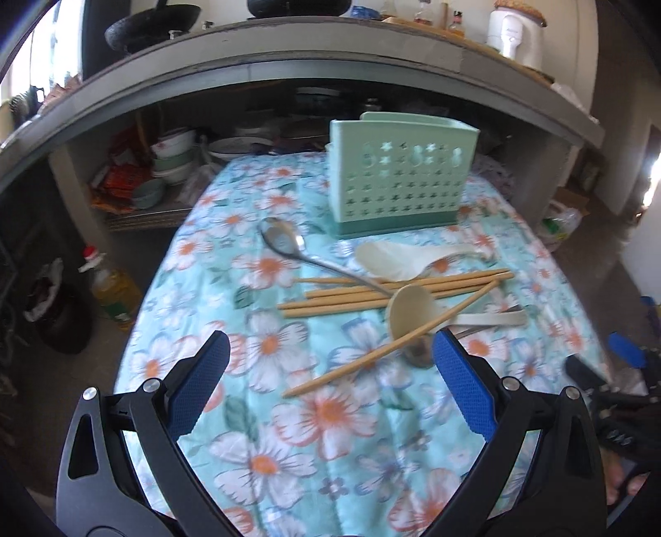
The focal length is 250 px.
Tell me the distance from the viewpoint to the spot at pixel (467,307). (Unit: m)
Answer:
The depth is 0.226 m.
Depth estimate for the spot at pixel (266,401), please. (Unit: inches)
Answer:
Its depth is about 6.0 in.
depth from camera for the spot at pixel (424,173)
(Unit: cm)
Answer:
Looks like 27.5 cm.
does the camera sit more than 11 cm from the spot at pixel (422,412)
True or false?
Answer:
true
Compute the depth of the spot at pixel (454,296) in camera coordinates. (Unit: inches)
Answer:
9.3 in or so.
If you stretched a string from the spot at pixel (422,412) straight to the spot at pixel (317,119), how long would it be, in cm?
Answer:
I'd say 78.4 cm.
